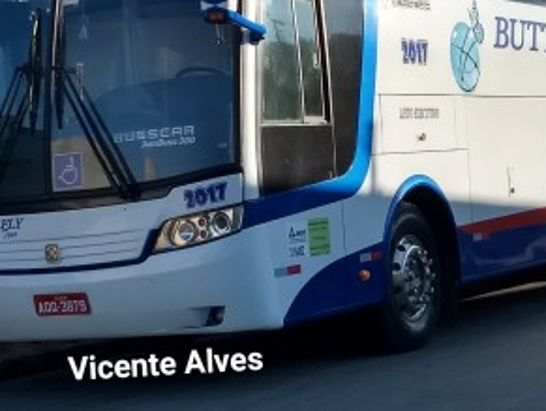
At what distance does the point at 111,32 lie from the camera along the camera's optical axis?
821 cm

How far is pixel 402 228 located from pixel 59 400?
286 centimetres

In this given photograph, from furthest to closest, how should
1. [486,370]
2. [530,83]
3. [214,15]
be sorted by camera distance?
1. [530,83]
2. [486,370]
3. [214,15]

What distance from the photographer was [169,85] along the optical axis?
8.06 meters

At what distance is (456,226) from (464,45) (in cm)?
157

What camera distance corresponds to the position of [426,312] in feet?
32.0

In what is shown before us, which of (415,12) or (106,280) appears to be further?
(415,12)

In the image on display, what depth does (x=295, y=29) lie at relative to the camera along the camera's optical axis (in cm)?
848

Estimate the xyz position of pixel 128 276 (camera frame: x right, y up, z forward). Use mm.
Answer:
(-931, -458, 8041)

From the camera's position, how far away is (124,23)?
8193 millimetres

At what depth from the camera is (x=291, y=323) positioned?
8.28 meters

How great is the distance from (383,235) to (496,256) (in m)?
1.97

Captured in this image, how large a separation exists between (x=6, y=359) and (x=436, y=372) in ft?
11.9

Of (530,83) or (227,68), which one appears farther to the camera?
(530,83)

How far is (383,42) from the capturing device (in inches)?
368

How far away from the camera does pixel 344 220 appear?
28.9ft

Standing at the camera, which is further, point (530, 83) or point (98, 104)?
point (530, 83)

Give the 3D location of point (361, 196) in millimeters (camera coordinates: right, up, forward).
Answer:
(642, 69, 8978)

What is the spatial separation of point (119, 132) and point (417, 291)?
2908 mm

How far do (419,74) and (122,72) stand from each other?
274 cm

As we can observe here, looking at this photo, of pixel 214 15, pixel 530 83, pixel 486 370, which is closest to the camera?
pixel 214 15

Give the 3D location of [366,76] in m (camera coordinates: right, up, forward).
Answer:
(0.69, 0.96, 9.09)

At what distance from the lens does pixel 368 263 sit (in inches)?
355
